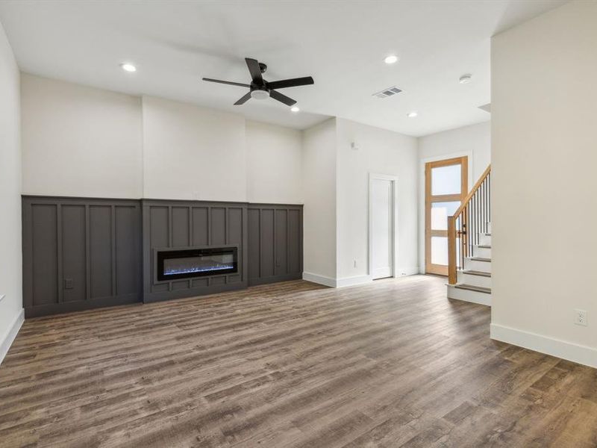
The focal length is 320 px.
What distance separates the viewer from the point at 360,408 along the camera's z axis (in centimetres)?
211

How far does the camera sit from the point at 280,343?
3.26 metres

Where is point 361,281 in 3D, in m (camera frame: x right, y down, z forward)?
(1.25, 1.15, 6.34)

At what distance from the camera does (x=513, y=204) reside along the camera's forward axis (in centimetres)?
322

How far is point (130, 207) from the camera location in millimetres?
4950

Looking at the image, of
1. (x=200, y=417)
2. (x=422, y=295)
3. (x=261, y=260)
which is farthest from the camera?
(x=261, y=260)

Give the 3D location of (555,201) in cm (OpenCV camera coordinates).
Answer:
(236, -20, 294)

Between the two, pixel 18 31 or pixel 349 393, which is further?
pixel 18 31

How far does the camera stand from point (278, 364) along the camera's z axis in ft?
9.11

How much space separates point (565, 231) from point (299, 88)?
12.0 ft

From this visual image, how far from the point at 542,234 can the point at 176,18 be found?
407 cm

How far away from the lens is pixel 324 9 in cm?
298

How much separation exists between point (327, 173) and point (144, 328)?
13.5ft

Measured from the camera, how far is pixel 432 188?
7338 millimetres

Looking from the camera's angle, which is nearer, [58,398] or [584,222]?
[58,398]

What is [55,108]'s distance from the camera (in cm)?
439

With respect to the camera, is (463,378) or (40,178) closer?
(463,378)

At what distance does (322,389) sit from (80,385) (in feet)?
6.05

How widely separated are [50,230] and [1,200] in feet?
4.90

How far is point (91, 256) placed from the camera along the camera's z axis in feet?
15.2

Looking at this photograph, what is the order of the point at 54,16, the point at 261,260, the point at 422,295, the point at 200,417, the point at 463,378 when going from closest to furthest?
the point at 200,417 < the point at 463,378 < the point at 54,16 < the point at 422,295 < the point at 261,260

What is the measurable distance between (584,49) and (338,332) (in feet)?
11.4

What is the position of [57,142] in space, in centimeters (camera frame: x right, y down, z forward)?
(-338, -113, 440)
